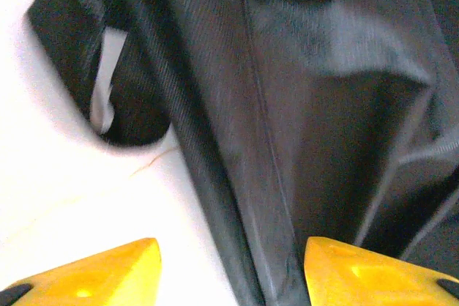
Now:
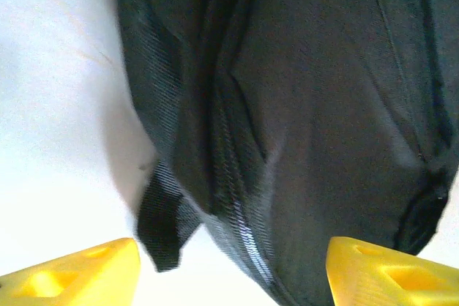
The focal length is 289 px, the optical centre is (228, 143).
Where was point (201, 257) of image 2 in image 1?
out of view
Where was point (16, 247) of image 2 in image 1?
out of view
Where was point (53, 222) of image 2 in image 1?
out of view
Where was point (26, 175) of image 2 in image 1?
out of view
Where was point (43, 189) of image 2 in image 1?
out of view
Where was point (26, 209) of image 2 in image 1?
out of view
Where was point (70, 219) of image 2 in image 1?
out of view
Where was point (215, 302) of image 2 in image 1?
out of view
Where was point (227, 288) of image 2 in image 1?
out of view
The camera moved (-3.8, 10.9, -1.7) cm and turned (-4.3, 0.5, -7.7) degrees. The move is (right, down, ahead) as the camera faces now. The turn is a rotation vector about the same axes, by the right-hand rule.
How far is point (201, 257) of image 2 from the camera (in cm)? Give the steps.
In image 1: out of view, so can't triangulate
Estimated depth ≈ 18.3 cm
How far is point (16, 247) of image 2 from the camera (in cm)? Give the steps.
In image 1: out of view, so can't triangulate
Estimated depth ≈ 11.5 cm
